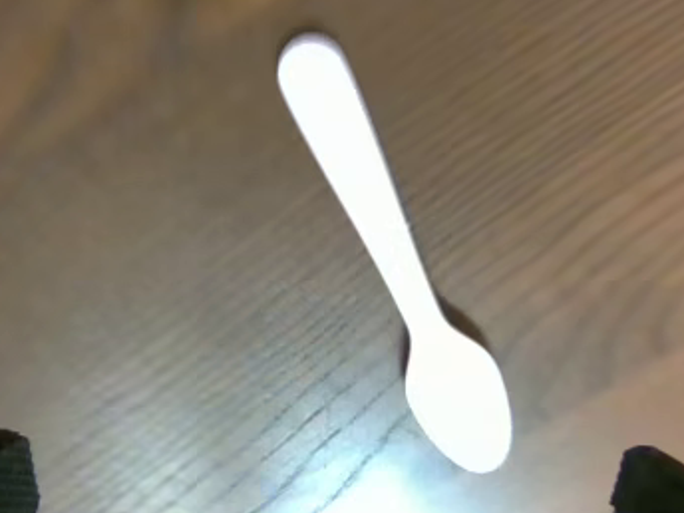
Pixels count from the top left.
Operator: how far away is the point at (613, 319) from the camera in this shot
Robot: ~0.240 m
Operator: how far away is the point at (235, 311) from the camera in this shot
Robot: ~0.225 m
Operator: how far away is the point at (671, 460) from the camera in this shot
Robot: ~0.087 m
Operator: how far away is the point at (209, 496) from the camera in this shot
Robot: ~0.238 m
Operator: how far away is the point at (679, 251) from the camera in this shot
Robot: ~0.238 m
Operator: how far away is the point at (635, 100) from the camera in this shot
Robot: ~0.226 m
